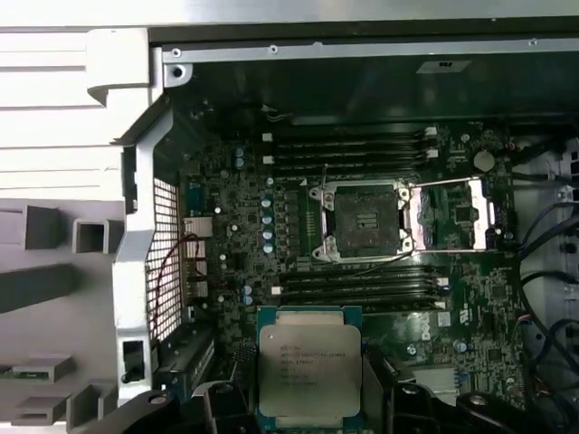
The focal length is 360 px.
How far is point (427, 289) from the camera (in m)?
0.326
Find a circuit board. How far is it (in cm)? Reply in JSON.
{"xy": [441, 307], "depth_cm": 31.3}
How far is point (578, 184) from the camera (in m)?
0.340
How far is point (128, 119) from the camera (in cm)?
18.2
